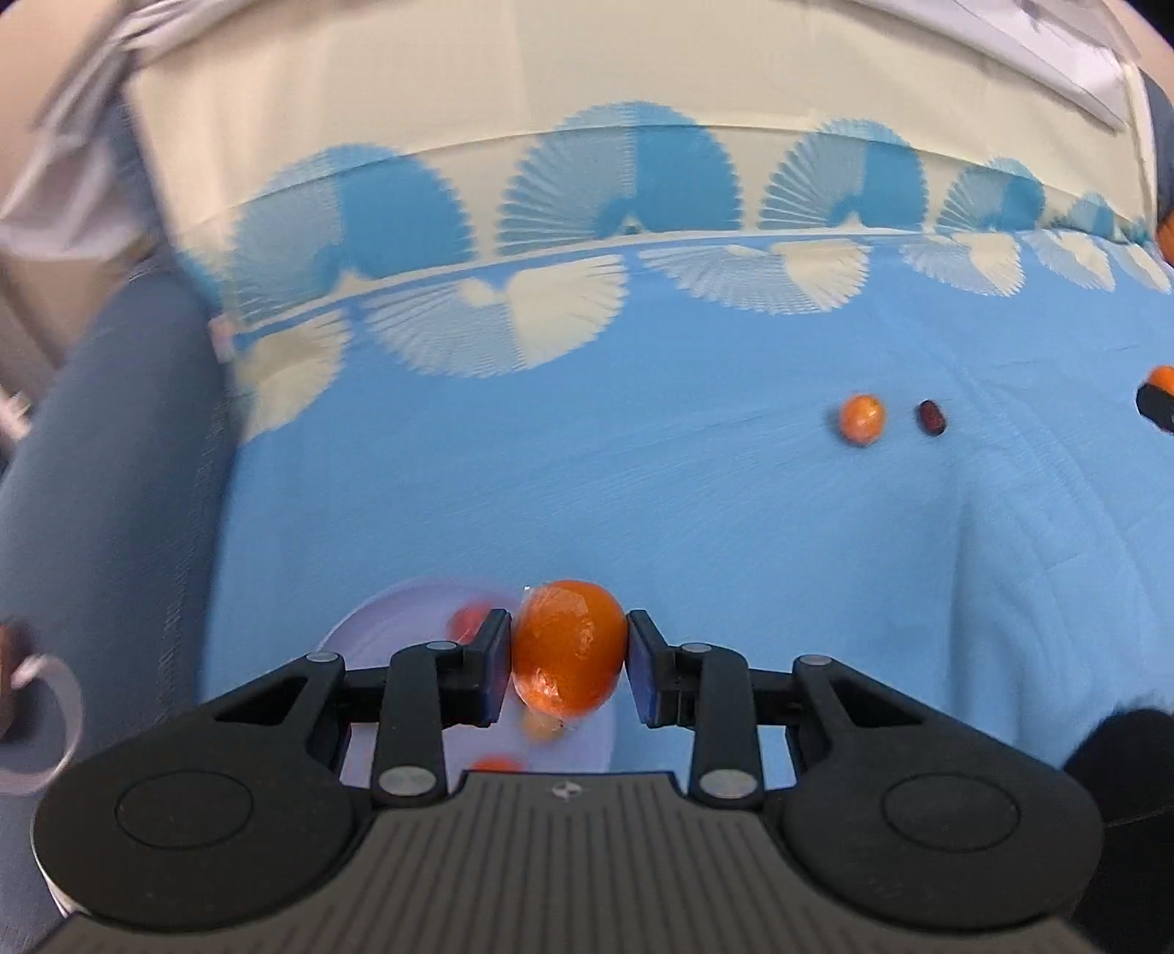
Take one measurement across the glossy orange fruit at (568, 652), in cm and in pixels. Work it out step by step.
Real size ≈ 3.7 cm
Edges: (565, 720), (573, 580)
Size in pixels = sqrt((573 - 565)^2 + (720 - 580)^2) = 140 px
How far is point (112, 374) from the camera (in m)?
0.347
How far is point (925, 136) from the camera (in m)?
0.481
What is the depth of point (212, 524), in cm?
40.6
